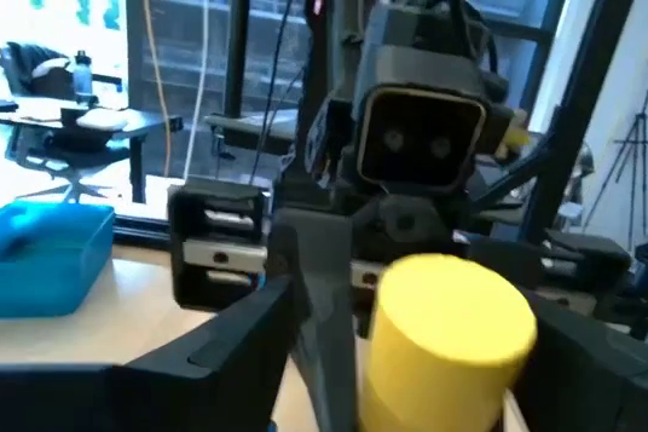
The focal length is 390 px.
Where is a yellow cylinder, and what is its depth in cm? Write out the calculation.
Pixel: (453, 327)
Opposite edges: (371, 339), (522, 364)
Apparent size = sqrt((522 - 371)^2 + (364 - 339)^2) = 153 px
Real size ≈ 2.9 cm
Distance from the camera = focal length * real size / apparent size = 390 * 2.9 / 153 = 7.4 cm
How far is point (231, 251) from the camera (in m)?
0.159
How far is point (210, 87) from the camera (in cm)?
307.0
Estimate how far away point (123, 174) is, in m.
2.641
